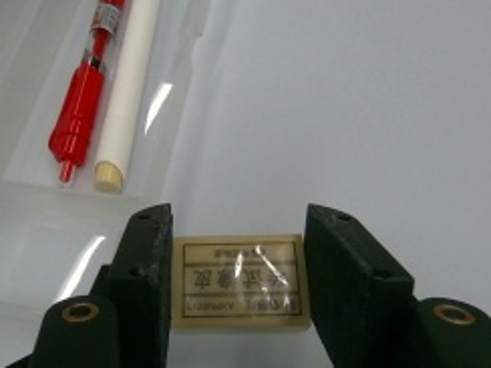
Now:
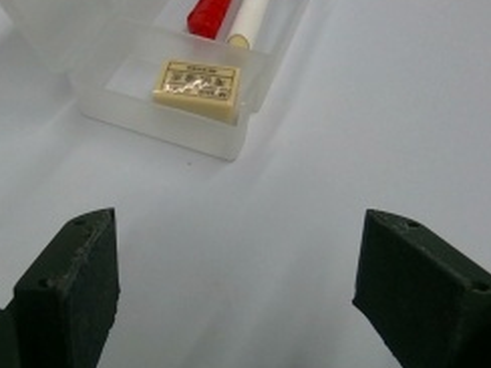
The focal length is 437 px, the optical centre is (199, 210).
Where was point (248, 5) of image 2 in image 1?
[114, 113]
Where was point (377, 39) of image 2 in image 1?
[273, 115]
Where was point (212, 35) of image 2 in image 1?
[79, 158]
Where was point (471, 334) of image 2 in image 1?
on the gripper
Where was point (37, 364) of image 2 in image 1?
on the gripper
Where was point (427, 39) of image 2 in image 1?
[331, 102]
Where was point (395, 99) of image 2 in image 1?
[299, 201]
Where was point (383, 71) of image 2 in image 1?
[283, 162]
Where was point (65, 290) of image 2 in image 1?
on the gripper
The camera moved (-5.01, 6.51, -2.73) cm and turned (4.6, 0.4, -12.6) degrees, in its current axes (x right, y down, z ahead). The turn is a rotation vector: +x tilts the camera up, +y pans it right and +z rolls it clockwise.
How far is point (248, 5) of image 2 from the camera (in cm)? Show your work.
In image 1: (114, 113)
Lens distortion: small
Corrected for the turn = (114, 113) rotated by (-4.6, -0.4, 12.6) degrees = (131, 133)
Parallax in y = 133 - 5 = 128 px
Pixels from centre = 133 - 210 = -77 px
Depth = (focal length * move down - pixels from centre * move ahead) / parallax = (437 * 6.51 - (-77) * (-2.73)) / 128 = (2844.87 - 210.21) / 128 = 2634.66 / 128 = 20.6 cm
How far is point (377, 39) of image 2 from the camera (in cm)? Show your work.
In image 1: (273, 115)
Lens distortion: small
Corrected for the turn = (273, 115) rotated by (-4.6, -0.4, 12.6) degrees = (284, 169)
Parallax in y = 169 - 39 = 130 px
Pixels from centre = 169 - 210 = -41 px
Depth = (focal length * move down - pixels from centre * move ahead) / parallax = (437 * 6.51 - (-41) * (-2.73)) / 130 = (2844.87 - 111.93) / 130 = 2732.94 / 130 = 21.0 cm
